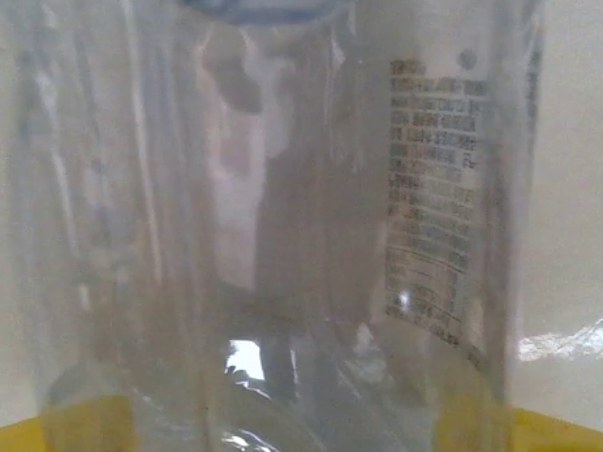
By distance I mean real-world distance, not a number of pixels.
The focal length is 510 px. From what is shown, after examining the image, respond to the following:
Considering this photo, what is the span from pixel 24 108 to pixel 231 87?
0.034 metres

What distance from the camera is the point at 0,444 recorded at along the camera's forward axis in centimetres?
7.0

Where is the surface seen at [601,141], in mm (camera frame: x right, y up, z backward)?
(47, 13, -82)

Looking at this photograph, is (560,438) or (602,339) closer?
(560,438)

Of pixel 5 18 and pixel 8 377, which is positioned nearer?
pixel 5 18

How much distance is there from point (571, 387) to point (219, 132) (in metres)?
0.080

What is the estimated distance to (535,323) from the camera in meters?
0.093

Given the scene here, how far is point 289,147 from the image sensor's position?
0.274 ft

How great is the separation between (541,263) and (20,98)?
0.299 feet

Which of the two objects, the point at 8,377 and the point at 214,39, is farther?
the point at 8,377

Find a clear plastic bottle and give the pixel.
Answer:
[276,177]

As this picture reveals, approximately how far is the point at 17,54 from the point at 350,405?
0.083 metres

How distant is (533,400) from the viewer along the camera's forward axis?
0.099 meters

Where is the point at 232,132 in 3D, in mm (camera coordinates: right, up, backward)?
(-11, 15, -81)

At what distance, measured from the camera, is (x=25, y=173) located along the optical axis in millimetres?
85

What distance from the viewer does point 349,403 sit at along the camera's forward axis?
0.316 ft

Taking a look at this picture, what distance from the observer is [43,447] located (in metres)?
0.069

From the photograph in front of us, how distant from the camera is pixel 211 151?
8.1cm
